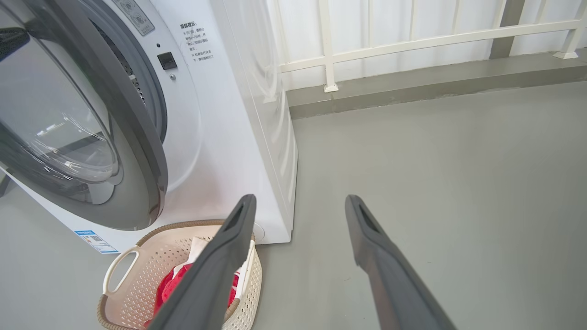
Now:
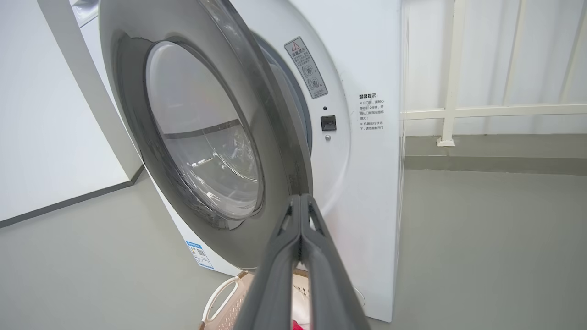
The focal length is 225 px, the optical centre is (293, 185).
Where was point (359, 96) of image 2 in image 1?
[181, 26]
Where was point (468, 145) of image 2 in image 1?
[349, 88]
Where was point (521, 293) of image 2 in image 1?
[386, 193]
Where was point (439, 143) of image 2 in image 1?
[325, 89]
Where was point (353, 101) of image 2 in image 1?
[177, 32]
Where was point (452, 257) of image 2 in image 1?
[338, 181]
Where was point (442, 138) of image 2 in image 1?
[327, 84]
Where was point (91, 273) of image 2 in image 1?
out of view
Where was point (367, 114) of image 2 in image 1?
[194, 44]
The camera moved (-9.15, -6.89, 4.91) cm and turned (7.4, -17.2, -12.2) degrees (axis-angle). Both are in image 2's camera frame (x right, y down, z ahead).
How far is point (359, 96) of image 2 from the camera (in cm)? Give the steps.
Same point in image 1: (181, 26)
Lens distortion: small
Corrected for the turn = (181, 26) rotated by (-7.4, 17.2, 12.2) degrees = (288, 65)
Shift in x = 288 - 359 = -71 px
Pixels from centre = 288 - 293 = -5 px
Depth = (focal length * move right - pixels from centre * move ahead) / shift = (225 * (-9.15) - (-5) * 4.91) / (-71) = (-2058.75 - (-24.55)) / (-71) = -2034.2 / (-71) = 28.7 cm
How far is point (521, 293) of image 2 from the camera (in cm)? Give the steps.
Same point in image 1: (386, 193)
Lens distortion: too large to triangulate
Estimated depth: about 49.6 cm
